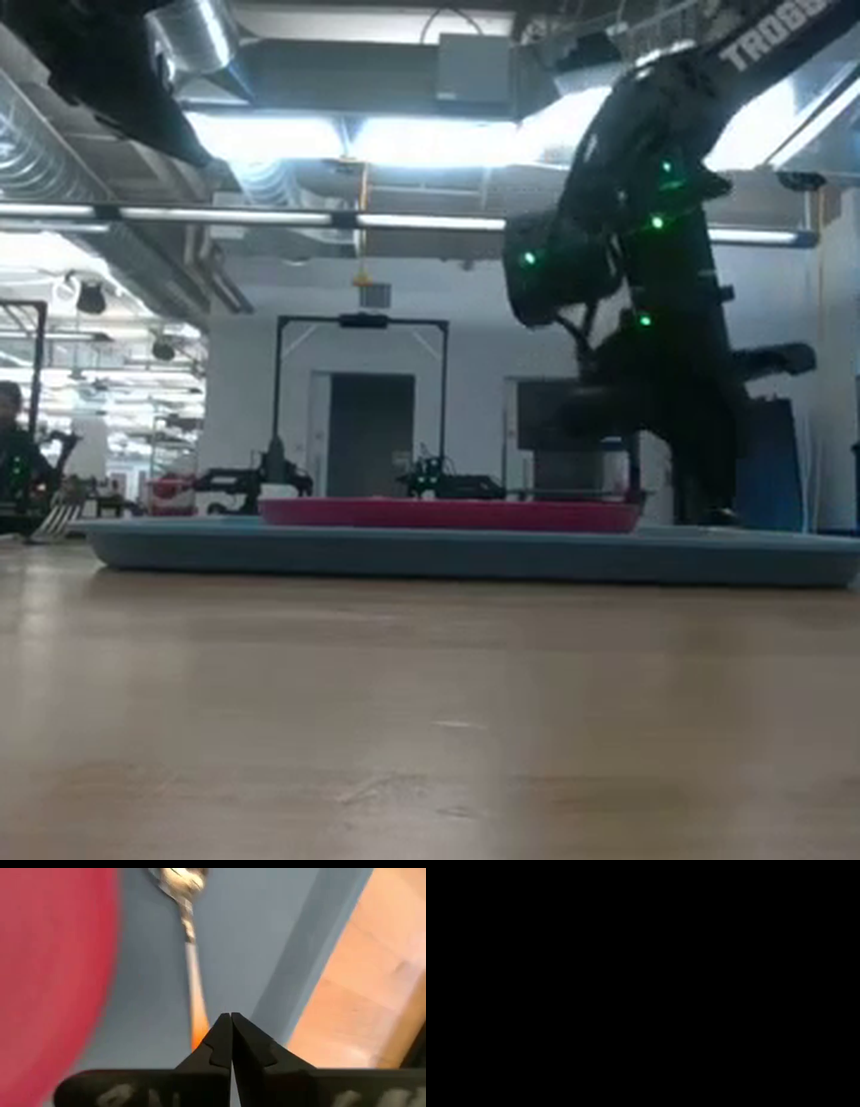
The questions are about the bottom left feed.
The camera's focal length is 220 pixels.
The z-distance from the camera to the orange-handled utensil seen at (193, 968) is 13 centimeters.
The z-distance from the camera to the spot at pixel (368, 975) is 19 centimeters.
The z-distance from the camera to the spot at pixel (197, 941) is 13 centimeters.
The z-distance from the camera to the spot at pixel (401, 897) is 18 centimeters.
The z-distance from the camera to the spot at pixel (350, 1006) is 19 centimeters.
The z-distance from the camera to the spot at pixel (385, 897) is 17 centimeters.
